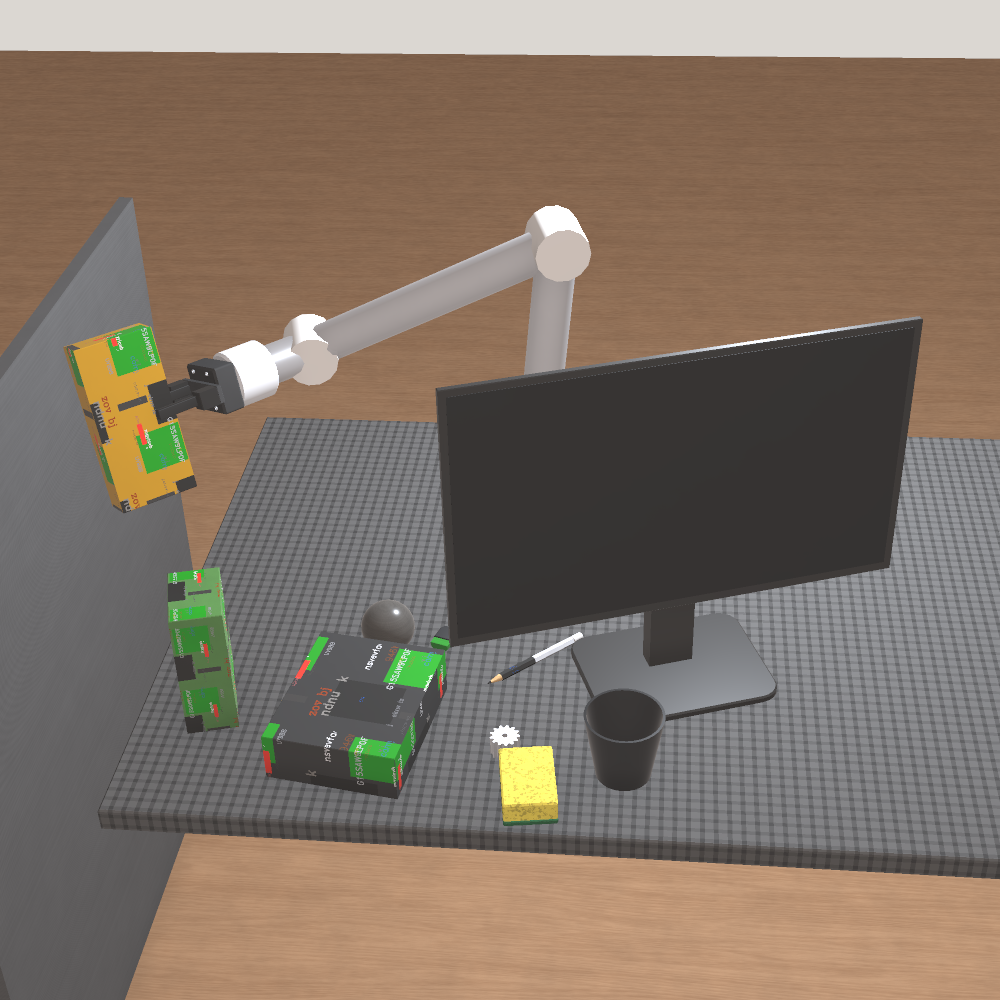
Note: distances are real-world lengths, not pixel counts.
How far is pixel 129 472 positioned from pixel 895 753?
940mm

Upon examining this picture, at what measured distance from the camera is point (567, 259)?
1.827 metres

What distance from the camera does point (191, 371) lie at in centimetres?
193.8

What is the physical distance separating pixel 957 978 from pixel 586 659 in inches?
35.30

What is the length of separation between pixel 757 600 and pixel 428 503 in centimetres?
49.7

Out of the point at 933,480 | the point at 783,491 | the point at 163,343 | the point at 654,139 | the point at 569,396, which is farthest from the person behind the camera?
the point at 654,139

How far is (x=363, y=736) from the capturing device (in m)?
1.784

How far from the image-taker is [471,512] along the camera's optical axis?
1.748 metres

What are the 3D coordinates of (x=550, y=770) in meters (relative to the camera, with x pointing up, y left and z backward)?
(-0.300, -0.056, -1.774)

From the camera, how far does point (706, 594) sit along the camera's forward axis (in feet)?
6.229

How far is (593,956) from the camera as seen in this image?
8.061 ft

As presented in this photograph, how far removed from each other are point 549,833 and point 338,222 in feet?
10.838

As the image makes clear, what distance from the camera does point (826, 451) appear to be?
71.93 inches

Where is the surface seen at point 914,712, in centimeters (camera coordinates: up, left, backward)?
(-25.0, -48.8, -188.5)

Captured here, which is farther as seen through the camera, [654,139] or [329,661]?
[654,139]

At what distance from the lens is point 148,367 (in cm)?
185.0

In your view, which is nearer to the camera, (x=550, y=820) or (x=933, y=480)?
(x=550, y=820)
